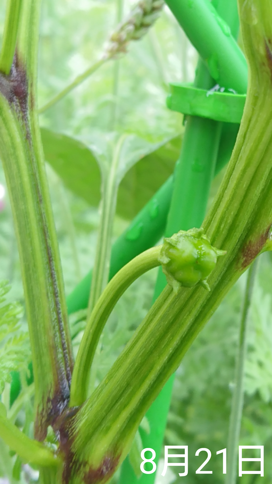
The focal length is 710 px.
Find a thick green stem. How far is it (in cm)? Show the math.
Location: (101, 319)
Opposite edges: (69, 405), (159, 245)
Size in pixels = √((159 − 69)² + (405 − 245)²) = 184 px
True size ≈ 3.7 cm
Distance from the camera = focal length × true size / size in pixels = 710 × 3.7 / 184 = 14.3 cm
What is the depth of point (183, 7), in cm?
16.6
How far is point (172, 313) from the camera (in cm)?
14.5
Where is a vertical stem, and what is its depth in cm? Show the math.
Location: (106, 229)
Opposite edges: (88, 316), (122, 136)
Size in pixels = √((122 − 88)² + (316 − 136)²) = 183 px
True size ≈ 5.0 cm
Distance from the camera = focal length × true size / size in pixels = 710 × 5.0 / 183 = 19.4 cm
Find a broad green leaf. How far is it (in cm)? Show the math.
Location: (89, 172)
Opposite edges: (45, 159), (170, 174)
Size in pixels = √((170 − 45)² + (174 − 159)²) = 126 px
True size ≈ 4.5 cm
Distance from the camera = focal length × true size / size in pixels = 710 × 4.5 / 126 = 25.4 cm
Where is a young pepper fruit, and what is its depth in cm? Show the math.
Location: (188, 259)
Opposite edges: (171, 285), (204, 234)
Size in pixels = √((204 − 171)² + (285 − 234)²) = 61 px
True size ≈ 1.1 cm
Distance from the camera = focal length × true size / size in pixels = 710 × 1.1 / 61 = 12.8 cm
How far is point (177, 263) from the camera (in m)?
0.127
